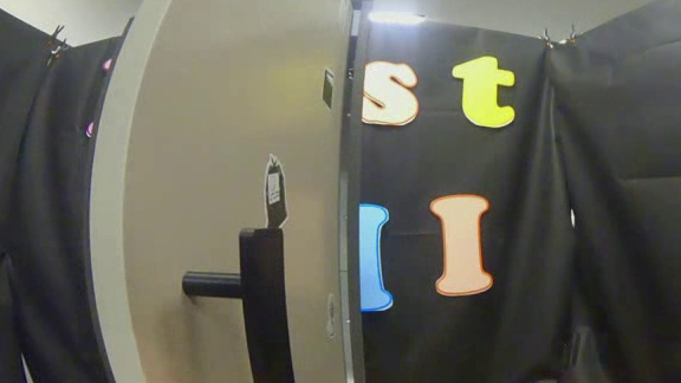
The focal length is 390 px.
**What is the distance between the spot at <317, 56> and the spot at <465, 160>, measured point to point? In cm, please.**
76.5 centimetres

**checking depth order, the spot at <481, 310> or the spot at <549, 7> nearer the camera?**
the spot at <481, 310>

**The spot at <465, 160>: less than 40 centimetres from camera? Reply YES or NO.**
NO

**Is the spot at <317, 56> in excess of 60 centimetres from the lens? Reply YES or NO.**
NO

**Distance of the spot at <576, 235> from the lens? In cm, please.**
85.5 centimetres

